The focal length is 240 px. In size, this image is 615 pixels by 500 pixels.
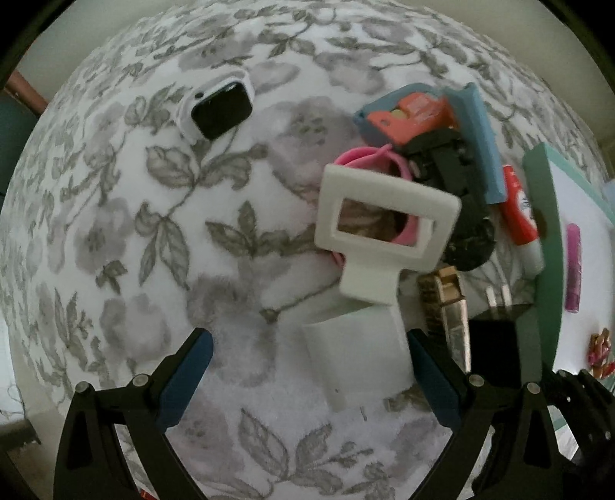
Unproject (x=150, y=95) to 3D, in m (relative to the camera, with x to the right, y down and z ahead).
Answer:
(-0.141, -0.152, 0.137)

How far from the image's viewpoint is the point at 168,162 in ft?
0.416

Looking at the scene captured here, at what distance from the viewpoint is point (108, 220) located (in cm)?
12.4

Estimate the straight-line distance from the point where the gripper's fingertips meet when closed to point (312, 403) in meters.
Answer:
0.044

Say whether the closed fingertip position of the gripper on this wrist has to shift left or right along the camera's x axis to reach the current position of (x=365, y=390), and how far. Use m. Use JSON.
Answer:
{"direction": "right", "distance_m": 0.024}

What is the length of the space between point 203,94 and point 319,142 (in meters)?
0.076

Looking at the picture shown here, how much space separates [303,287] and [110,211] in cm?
15.0

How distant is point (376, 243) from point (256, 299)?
63mm

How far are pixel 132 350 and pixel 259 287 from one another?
9.8 centimetres

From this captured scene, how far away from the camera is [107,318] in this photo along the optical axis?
0.116 metres

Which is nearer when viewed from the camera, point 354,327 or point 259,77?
point 354,327

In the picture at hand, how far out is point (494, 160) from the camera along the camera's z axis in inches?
3.20

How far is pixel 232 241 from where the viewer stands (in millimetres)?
119

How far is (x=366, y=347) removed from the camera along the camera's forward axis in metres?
0.087

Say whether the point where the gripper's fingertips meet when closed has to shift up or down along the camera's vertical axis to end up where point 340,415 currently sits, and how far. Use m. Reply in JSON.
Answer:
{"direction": "down", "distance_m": 0.046}

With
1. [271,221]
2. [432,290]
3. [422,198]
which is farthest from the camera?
[271,221]

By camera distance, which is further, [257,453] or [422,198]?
[257,453]

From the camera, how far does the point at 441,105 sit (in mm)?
106

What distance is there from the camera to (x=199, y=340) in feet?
0.320

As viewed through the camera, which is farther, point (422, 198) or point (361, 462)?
point (361, 462)

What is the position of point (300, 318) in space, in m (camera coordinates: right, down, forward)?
(-0.003, 0.027, 0.114)

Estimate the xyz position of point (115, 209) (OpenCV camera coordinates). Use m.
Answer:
(-0.136, -0.039, 0.124)

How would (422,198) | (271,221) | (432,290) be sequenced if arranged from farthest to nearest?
(271,221) → (432,290) → (422,198)

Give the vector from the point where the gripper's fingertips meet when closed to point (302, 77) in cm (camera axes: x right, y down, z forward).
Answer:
(-0.3, -17.0, 0.2)

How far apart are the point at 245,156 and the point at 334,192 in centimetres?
7.5

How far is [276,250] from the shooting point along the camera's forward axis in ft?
0.388

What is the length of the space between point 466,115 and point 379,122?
0.048 meters
